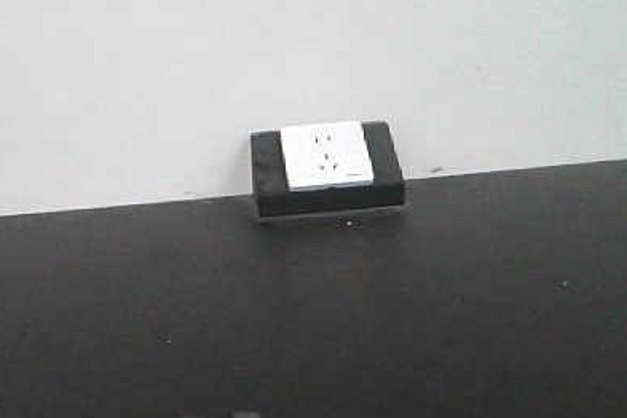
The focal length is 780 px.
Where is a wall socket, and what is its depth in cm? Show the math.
Pixel: (324, 153)
Endpoints: (284, 159), (368, 151)
Size in the image = √((368 - 284)² + (159 - 151)²) = 84 px
Real size ≈ 8.6 cm
Depth = focal length × real size / size in the image = 780 × 8.6 / 84 = 79.9 cm
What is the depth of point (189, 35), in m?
0.804
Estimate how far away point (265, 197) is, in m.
0.780
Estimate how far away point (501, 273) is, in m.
0.607
